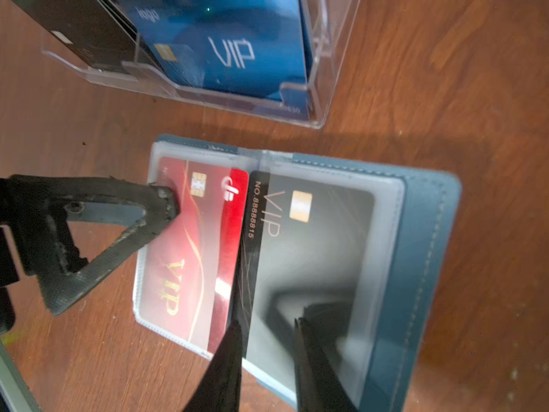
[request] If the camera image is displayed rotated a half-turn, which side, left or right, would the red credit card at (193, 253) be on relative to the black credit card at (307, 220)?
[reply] right
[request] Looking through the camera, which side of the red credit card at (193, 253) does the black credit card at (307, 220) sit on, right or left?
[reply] right
